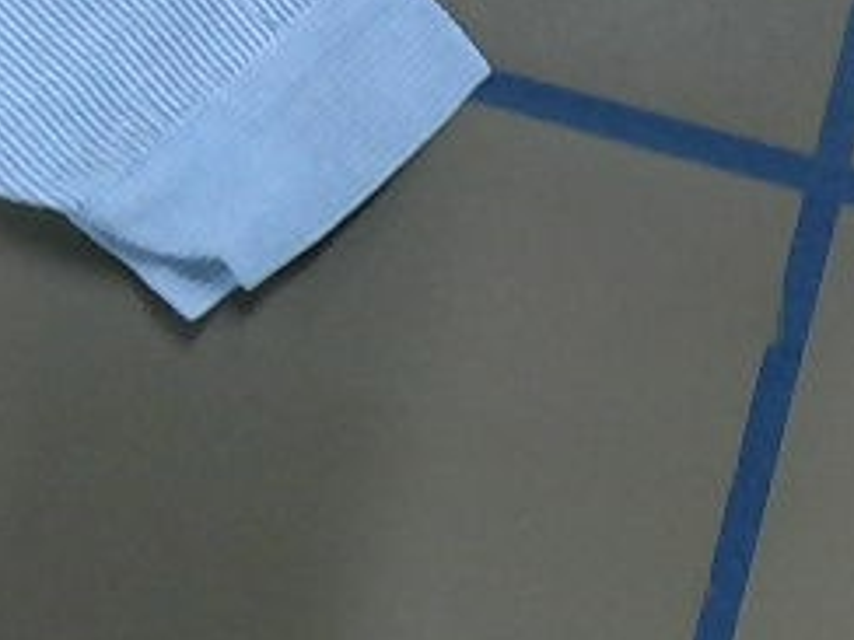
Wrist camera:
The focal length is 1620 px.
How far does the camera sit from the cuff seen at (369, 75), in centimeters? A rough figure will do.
The cuff seen at (369, 75) sits about 41 centimeters away.
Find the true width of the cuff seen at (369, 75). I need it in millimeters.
46 millimeters, roughly.
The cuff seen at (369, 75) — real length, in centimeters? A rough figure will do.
I'd put the cuff seen at (369, 75) at 10 centimeters.
